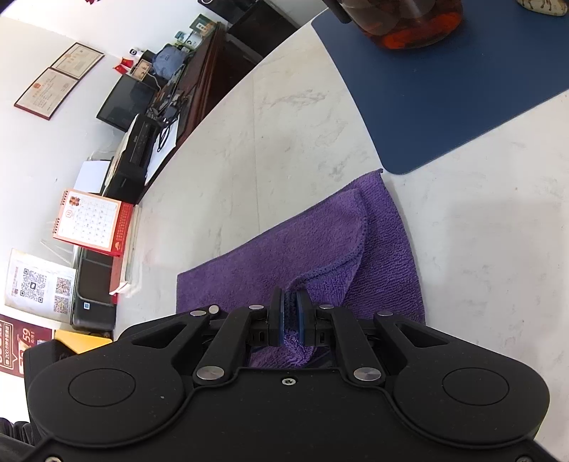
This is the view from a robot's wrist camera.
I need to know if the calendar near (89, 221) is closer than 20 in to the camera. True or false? False
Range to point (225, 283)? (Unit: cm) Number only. 30.3
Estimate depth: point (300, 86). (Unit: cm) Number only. 32.4
